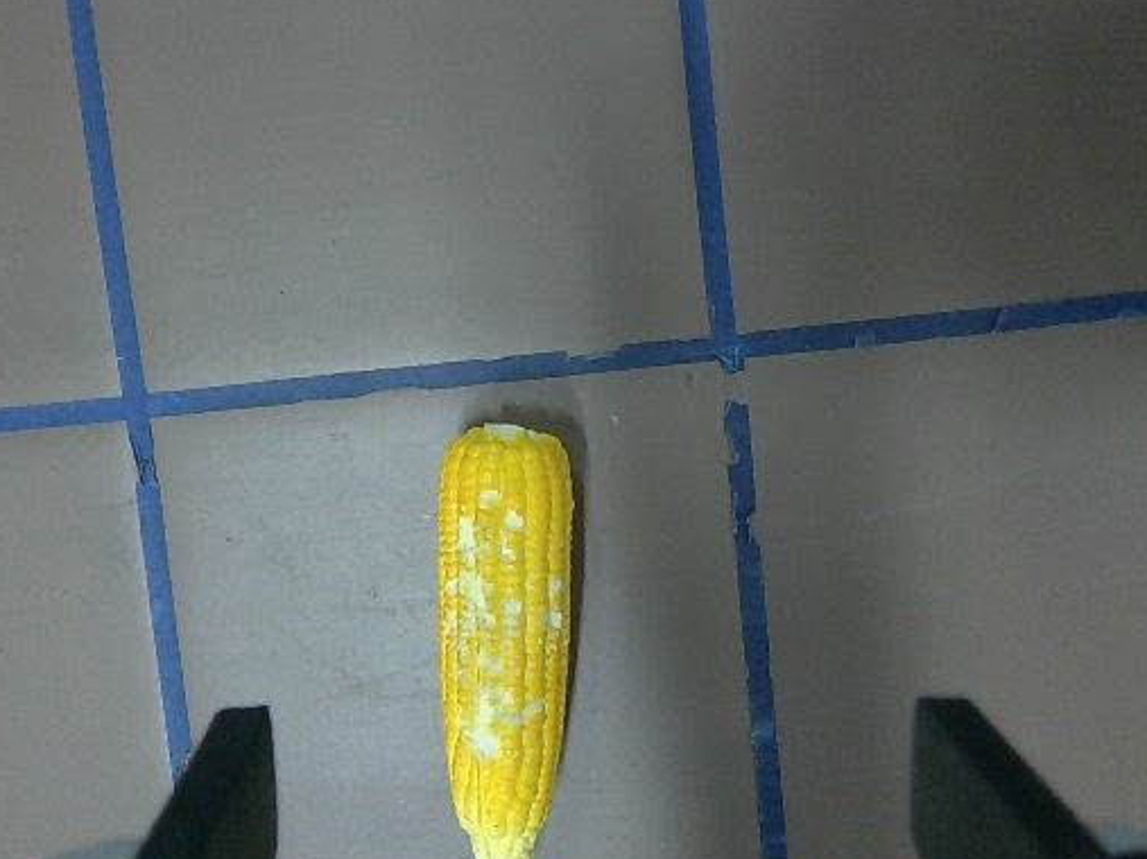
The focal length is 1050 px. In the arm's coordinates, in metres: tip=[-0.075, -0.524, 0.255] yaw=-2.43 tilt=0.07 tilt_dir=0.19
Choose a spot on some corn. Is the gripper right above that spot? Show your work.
Corn: pixel (505, 500)
Spot straight below the gripper: (576, 450)
Gap right in the picture: about -0.026 m
Gap up in the picture: about -0.010 m
Picture right, in the arm's axes = (cos(yaw), sin(yaw)) = (cos(-2.43), sin(-2.43)) = (-0.757, -0.653)
Picture up, in the arm's axes = (-sin(yaw), cos(yaw)) = (0.653, -0.757)
Move = gap right * picture right + gap up * picture up = -0.026 * (-0.757, -0.653) + (-0.010) * (0.653, -0.757) = (0.013, 0.025) m
New position = tip + move = (-0.075, -0.524) + (0.013, 0.025) = (-0.062, -0.499) m
Length of the move = sqrt(0.013^2 + 0.025^2) = 0.028 m
Lined up (within 0.02 m)? 0.028 >= 0.02, so no
